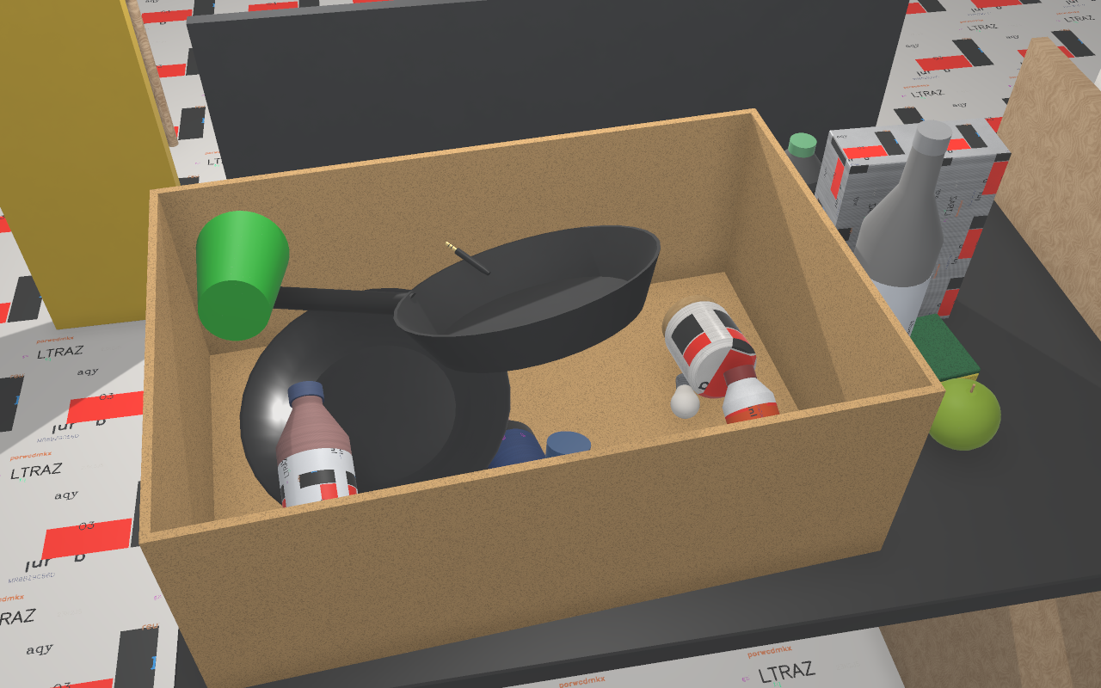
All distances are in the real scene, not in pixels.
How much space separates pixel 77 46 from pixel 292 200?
1.137 m

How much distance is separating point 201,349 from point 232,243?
20.3cm

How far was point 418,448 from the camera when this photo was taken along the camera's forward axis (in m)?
0.961

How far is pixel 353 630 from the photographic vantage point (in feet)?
2.811

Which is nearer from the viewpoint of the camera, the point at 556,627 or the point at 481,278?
the point at 556,627

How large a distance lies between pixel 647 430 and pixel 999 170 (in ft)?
1.412

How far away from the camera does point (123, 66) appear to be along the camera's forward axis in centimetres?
194.9

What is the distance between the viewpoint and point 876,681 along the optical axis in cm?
179.3

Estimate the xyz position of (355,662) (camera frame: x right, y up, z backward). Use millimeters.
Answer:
(-164, -268, -892)

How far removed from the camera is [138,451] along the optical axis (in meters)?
2.127

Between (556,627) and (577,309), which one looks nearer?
(577,309)

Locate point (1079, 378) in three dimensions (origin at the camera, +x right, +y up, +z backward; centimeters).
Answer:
(56.2, -3.7, -112.8)

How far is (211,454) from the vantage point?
103.5 centimetres

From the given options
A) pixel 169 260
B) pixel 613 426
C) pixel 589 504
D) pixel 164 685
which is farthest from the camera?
pixel 164 685

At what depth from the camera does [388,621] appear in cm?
85.9

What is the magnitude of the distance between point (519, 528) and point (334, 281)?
16.30 inches

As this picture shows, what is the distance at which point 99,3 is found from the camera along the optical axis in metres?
1.858

